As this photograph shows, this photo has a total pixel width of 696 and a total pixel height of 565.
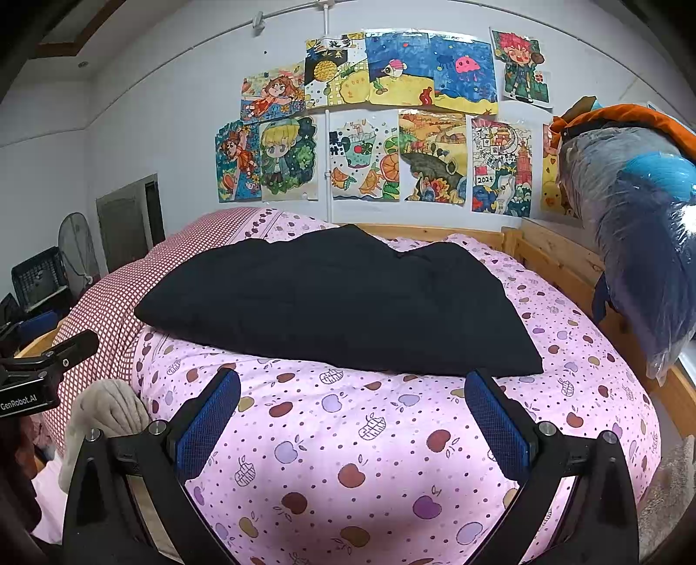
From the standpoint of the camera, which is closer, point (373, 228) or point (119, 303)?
point (119, 303)

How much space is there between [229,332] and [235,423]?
11.0cm

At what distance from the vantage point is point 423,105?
0.777 m

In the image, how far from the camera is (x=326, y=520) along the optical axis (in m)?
0.139

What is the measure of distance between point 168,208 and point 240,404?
1433 millimetres

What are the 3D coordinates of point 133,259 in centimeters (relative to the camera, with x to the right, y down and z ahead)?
(-140.2, -22.0, 131.5)

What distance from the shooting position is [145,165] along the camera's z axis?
109.5cm

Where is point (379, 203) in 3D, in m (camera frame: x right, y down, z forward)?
(0.111, -0.342, 0.976)

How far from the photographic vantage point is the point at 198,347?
306 mm

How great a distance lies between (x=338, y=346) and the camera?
0.261 m

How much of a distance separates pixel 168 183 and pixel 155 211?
189mm

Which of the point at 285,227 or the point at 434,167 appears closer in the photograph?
the point at 285,227

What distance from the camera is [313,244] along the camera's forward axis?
382 mm

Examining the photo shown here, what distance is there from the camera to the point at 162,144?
1026 mm

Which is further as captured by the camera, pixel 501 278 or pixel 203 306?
pixel 501 278

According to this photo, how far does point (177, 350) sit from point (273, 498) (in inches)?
9.32

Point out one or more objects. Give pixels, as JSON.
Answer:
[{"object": "fan", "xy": [78, 248]}]

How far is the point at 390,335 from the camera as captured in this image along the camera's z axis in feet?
0.835
